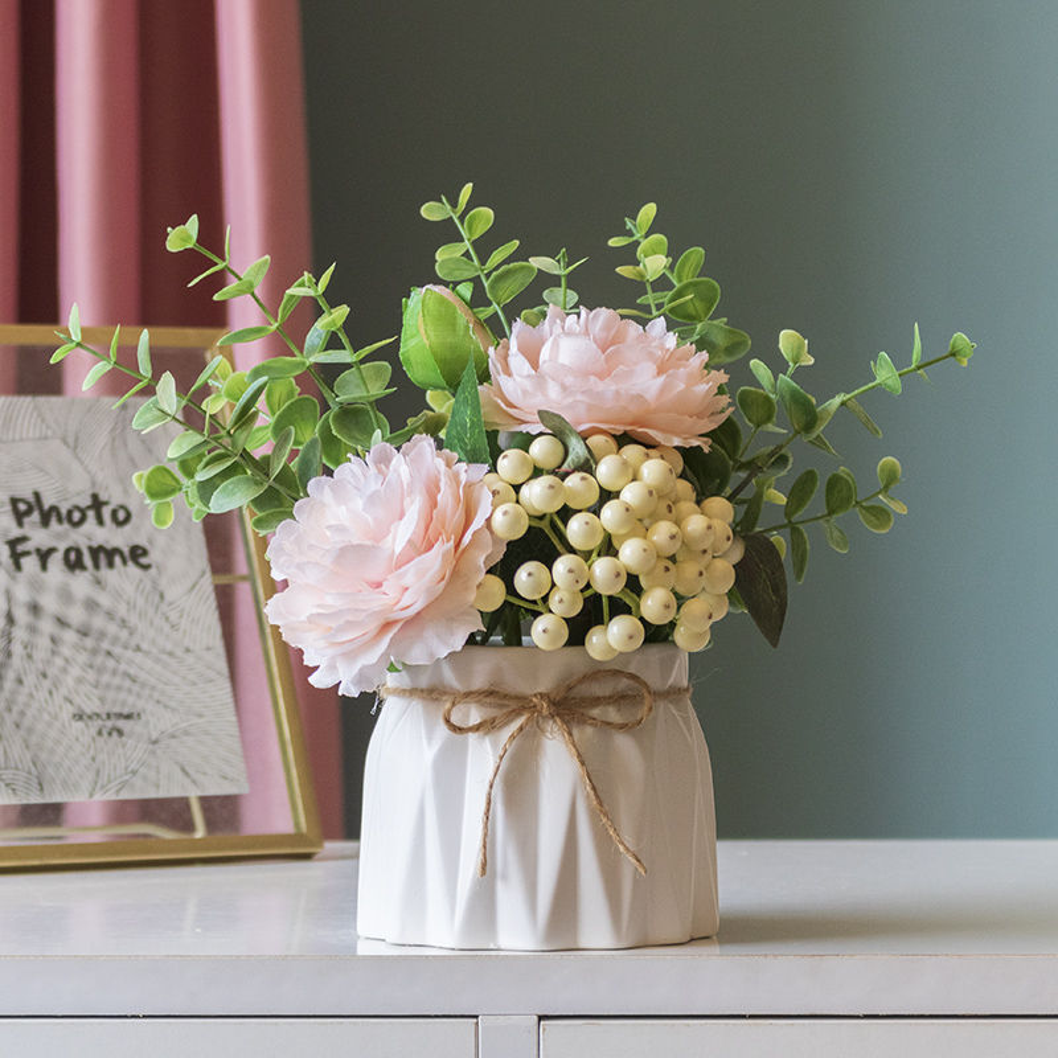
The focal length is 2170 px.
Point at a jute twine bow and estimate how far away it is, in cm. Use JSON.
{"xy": [545, 717], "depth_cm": 62.1}
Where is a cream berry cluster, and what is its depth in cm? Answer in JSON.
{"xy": [612, 544], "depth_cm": 61.4}
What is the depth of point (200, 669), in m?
0.856
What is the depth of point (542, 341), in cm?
62.3
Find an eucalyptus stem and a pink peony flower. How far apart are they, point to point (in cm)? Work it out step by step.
Eucalyptus stem: at (478, 265), depth ≈ 66.9 cm
Pink peony flower: at (382, 562), depth ≈ 59.5 cm
Offset across the image ≈ 9.4 cm
Depth offset = 66.9 − 59.5 = 7.4 cm
Straight-line distance = √(offset across the image² + depth offset²) = √(9.4² + 7.4²) = 12.0 cm
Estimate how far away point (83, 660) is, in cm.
84.3
